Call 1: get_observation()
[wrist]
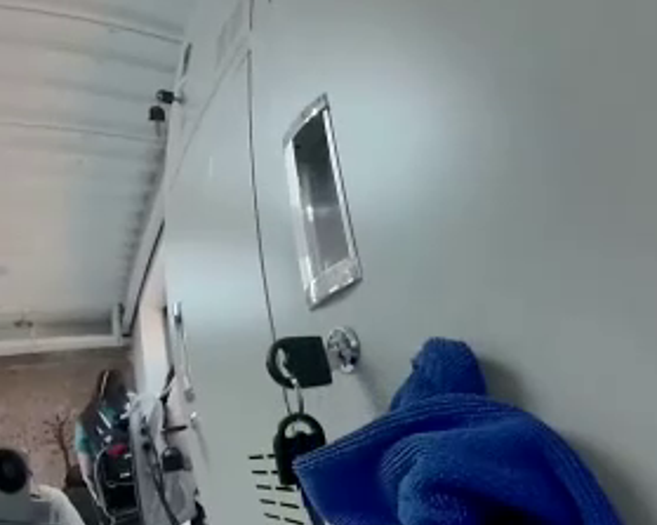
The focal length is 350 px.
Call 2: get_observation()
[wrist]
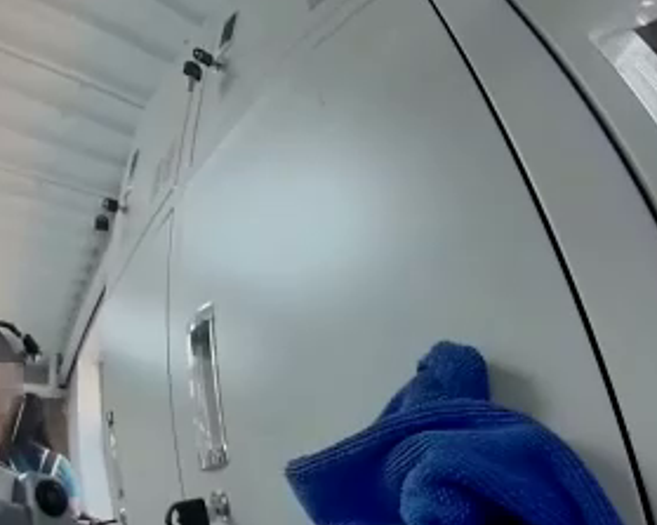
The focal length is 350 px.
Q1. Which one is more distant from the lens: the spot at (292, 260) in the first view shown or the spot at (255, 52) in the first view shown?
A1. The spot at (255, 52) in the first view shown.

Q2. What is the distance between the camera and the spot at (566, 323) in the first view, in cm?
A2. 7.7cm.

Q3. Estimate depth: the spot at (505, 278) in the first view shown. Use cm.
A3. 9.4cm.

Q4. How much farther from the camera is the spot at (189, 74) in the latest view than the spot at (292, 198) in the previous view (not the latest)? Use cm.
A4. 18.1cm.

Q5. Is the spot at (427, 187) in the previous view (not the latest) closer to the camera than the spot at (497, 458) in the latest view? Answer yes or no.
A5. No.

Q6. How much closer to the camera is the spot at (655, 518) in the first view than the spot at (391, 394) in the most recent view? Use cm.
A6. 7.9cm.

